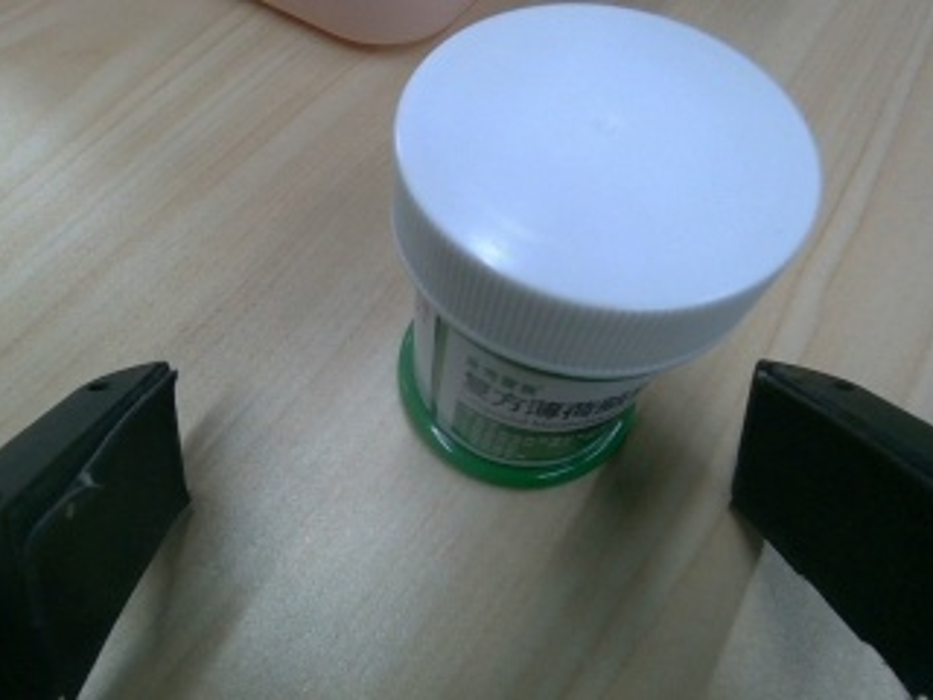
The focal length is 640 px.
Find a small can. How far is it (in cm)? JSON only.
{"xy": [607, 170], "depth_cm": 5.9}
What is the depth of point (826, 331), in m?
0.114
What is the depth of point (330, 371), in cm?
10.9
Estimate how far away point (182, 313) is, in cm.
11.4
